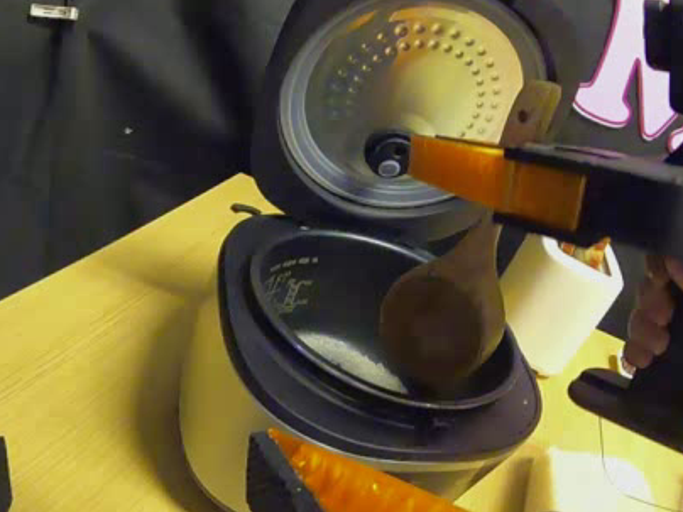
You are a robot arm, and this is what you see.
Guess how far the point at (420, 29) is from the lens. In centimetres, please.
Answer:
Depth: 33.5 centimetres.
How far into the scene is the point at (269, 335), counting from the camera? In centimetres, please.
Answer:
Looks like 28.3 centimetres.
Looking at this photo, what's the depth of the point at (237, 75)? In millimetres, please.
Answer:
The camera is 894 millimetres from the point at (237, 75).
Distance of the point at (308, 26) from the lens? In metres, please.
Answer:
It's roughly 0.309 metres from the lens.
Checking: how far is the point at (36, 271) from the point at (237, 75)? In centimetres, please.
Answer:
About 65.7 centimetres, straight-line.
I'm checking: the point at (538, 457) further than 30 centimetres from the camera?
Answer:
Yes
